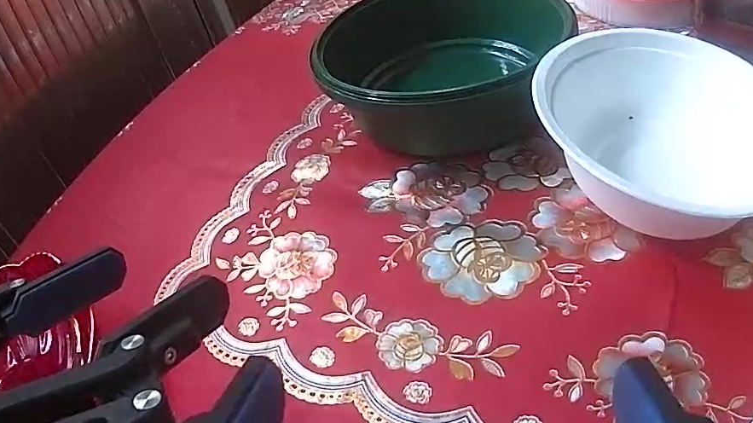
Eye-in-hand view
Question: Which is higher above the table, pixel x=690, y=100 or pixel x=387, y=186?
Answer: pixel x=690, y=100

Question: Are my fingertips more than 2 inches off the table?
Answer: yes

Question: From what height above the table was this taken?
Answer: ~8.3 inches

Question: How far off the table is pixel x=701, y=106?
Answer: ~1.0 inches

